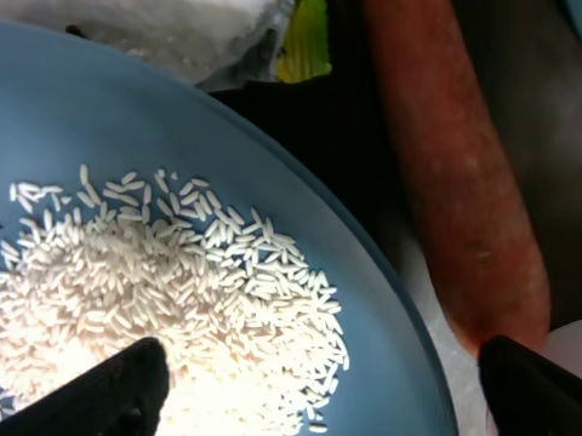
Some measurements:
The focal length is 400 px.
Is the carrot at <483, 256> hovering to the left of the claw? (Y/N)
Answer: N
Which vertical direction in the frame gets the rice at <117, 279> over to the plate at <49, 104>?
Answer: Up
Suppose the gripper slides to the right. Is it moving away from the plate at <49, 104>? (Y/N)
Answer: Y
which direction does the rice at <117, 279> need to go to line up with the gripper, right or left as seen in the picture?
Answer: Right
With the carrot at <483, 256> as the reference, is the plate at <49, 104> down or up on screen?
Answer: Up
